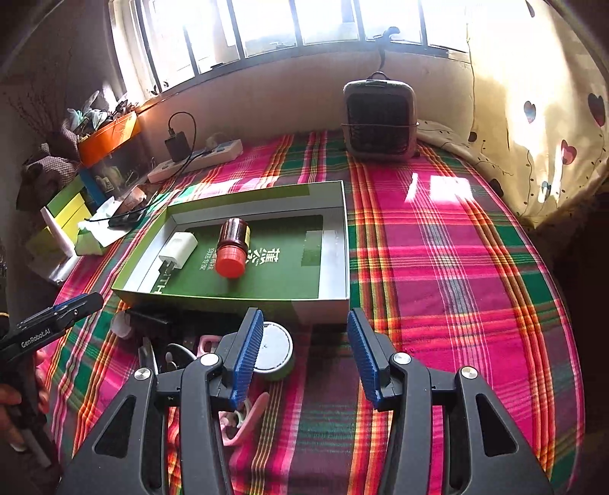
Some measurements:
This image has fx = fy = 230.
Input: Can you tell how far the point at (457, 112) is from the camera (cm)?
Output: That's 38 centimetres.
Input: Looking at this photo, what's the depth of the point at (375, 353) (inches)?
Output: 3 inches from the camera.
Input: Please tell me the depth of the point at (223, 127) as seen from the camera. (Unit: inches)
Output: About 21 inches from the camera.
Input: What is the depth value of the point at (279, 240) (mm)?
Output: 246 millimetres.
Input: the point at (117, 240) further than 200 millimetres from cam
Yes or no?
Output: yes
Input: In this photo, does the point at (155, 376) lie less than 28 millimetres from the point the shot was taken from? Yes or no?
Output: no
